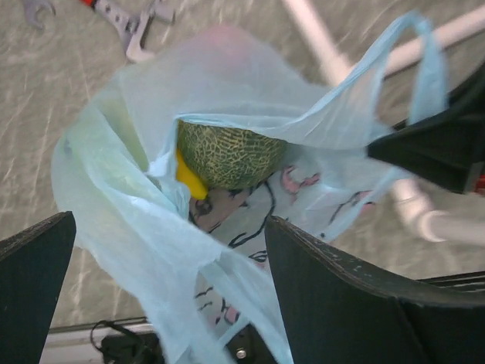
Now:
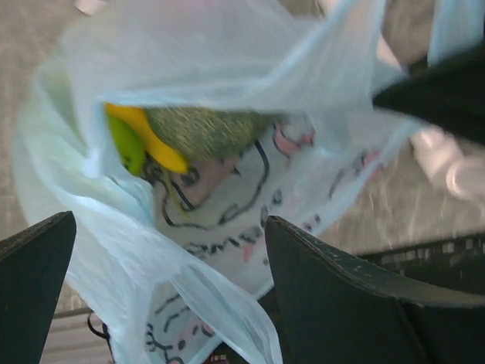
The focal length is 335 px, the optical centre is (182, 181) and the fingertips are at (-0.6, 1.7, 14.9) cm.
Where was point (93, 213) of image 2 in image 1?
[141, 211]
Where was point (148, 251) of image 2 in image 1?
[191, 242]
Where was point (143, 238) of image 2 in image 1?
[187, 231]
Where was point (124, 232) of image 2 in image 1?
[169, 227]
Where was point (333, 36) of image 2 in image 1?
[346, 94]
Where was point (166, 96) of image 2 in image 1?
[227, 121]
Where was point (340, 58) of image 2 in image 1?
[349, 112]
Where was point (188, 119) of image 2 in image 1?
[220, 148]
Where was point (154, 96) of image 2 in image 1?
[218, 119]
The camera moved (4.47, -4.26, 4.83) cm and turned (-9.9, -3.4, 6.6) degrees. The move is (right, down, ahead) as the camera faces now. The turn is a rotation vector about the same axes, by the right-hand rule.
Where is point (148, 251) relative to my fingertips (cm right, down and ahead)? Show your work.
Match in image 1: (191, 242)
Lens distortion: small
Corrected for the turn = (191, 242) rotated by (9.9, 3.4, -6.6) degrees = (214, 181)
Disparity in y = 181 − 251 = -70 px
Pixels from centre = 181 − 181 = 0 px
Depth = (focal length × move down − pixels from centre × move ahead) / disparity = (335 × (-4.26) − 0 × 4.83) / (-70) = (-1427.1 − 0) / (-70) = -1427.1 / (-70) = 20.4 cm
Right of the camera = (x − centre x) × depth / focal length = (148 − 182) × 20.4 / 335 = -2.1 cm
Down from the camera = (y − centre y) × depth / focal length = (251 − 181) × 20.4 / 335 = 4.3 cm
Offset = (right, down, depth) − fingertips = (-2.1, 4.3, 20.4) − (-0.6, 1.7, 14.9) = (-1.5, 2.6, 5.5) cm
Between the fingers? no
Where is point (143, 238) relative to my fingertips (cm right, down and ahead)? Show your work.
Match in image 1: (187, 231)
Lens distortion: small
Corrected for the turn = (187, 231) rotated by (9.9, 3.4, -6.6) degrees = (209, 171)
Disparity in y = 171 − 238 = -67 px
Pixels from centre = 171 − 181 = -10 px
Depth = (focal length × move down − pixels from centre × move ahead) / disparity = (335 × (-4.26) − (-10) × 4.83) / (-67) = (-1427.1 − (-48.3)) / (-67) = -1378.8 / (-67) = 20.6 cm
Right of the camera = (x − centre x) × depth / focal length = (143 − 182) × 20.6 / 335 = -2.4 cm
Down from the camera = (y − centre y) × depth / focal length = (238 − 181) × 20.6 / 335 = 3.5 cm
Offset = (right, down, depth) − fingertips = (-2.4, 3.5, 20.6) − (-0.6, 1.7, 14.9) = (-1.8, 1.8, 5.7) cm
Between the fingers? no
